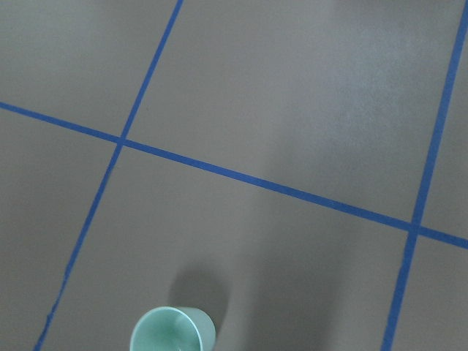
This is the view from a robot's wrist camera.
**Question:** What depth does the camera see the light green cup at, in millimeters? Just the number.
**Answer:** 397

